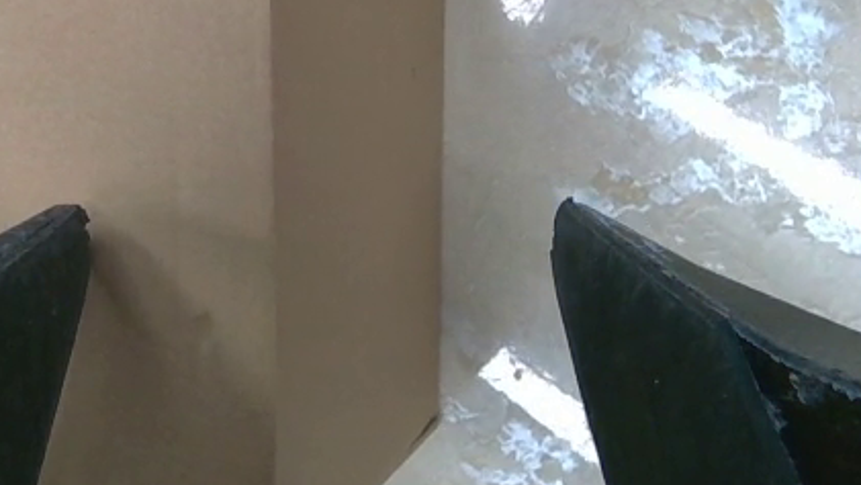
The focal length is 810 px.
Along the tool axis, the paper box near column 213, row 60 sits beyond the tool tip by 2.6 cm.
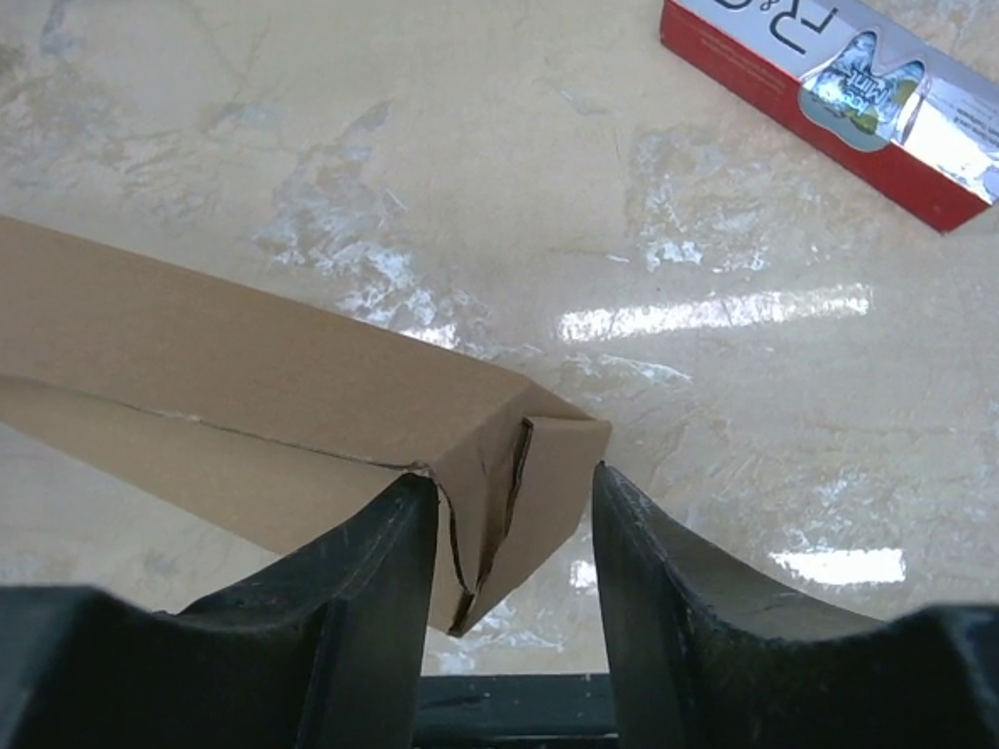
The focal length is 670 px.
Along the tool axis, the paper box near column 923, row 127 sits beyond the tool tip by 20.8 cm.
